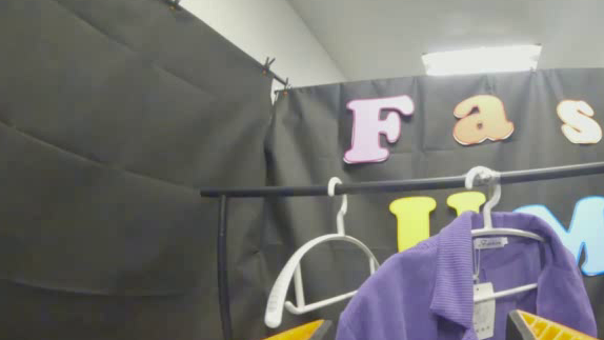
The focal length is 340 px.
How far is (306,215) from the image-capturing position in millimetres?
1373

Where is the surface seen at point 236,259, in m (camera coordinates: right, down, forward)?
(-0.278, 0.394, 1.284)

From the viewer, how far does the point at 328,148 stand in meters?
1.46

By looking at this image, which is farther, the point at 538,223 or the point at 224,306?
the point at 224,306

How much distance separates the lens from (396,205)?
1219mm

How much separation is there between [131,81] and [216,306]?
3.045 feet

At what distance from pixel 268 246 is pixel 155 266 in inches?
20.67

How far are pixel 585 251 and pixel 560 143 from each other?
0.49 m

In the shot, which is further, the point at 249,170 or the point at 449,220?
the point at 249,170

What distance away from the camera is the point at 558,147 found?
0.95 metres

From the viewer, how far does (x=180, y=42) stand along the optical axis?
1233 millimetres

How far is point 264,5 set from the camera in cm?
200.2

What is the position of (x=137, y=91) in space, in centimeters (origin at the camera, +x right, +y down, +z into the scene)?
(-60.1, -28.5, 105.6)

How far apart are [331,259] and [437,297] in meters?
0.93

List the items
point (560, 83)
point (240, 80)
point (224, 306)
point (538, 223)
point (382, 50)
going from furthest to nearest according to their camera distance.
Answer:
1. point (382, 50)
2. point (240, 80)
3. point (560, 83)
4. point (224, 306)
5. point (538, 223)

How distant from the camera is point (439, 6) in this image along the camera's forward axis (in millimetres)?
2313

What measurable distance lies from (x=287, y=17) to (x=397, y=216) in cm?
185.8

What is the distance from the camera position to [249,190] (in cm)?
64.2

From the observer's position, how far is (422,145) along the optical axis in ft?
4.15

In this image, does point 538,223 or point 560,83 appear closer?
point 538,223

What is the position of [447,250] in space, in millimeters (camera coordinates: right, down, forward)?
(164, 110, 356)

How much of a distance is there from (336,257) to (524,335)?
45.54 inches

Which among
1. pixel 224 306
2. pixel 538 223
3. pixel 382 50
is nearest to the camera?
pixel 538 223
